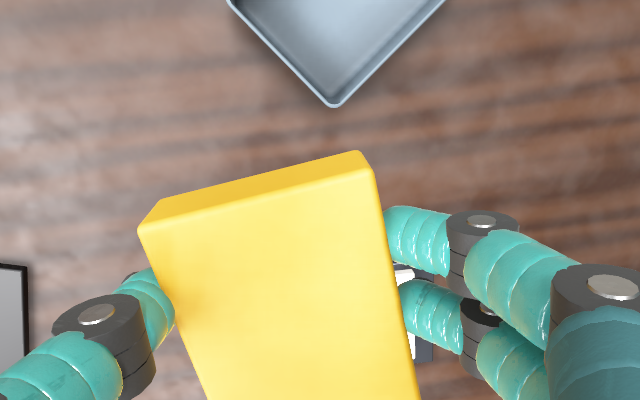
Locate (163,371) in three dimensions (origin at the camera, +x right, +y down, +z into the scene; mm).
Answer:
(-168, 184, 479)

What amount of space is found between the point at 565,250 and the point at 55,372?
49.3 centimetres

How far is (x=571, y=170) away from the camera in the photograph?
17.27 inches

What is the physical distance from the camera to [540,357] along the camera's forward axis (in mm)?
92

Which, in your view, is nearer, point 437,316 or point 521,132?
point 437,316

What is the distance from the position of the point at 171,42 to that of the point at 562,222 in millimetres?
412

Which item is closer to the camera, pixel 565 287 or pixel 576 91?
pixel 565 287

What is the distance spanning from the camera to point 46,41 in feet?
1.197

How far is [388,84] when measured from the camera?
398 mm

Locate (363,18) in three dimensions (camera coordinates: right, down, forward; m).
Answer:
(0.036, -0.152, 0.374)

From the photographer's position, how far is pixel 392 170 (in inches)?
16.70

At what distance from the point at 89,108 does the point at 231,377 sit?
1.111 feet

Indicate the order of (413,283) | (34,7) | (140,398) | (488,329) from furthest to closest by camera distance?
1. (140,398)
2. (34,7)
3. (413,283)
4. (488,329)

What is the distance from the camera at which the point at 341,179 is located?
107mm

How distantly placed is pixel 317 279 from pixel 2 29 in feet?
1.269

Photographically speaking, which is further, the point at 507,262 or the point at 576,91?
the point at 576,91

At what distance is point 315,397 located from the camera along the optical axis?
5.06 inches

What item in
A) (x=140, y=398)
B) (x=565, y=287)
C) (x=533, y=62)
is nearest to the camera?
(x=565, y=287)

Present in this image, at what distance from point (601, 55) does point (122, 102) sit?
1.406 ft

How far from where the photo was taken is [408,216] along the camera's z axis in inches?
4.49

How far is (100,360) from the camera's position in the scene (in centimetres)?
9.0

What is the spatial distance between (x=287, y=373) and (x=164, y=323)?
3.7cm

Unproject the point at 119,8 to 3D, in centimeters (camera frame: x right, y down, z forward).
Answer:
(-16.2, -15.5, 36.1)
